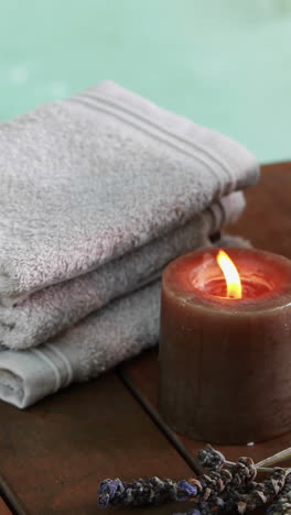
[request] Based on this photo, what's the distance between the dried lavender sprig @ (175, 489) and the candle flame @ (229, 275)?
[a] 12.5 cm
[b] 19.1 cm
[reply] [a] 12.5 cm
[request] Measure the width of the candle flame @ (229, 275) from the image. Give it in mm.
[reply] 7 mm.
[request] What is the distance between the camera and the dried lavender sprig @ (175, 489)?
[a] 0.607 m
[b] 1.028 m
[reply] [a] 0.607 m
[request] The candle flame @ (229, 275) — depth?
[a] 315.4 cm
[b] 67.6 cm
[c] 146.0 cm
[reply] [b] 67.6 cm
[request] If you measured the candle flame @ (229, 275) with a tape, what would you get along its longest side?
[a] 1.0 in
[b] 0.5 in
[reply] [a] 1.0 in
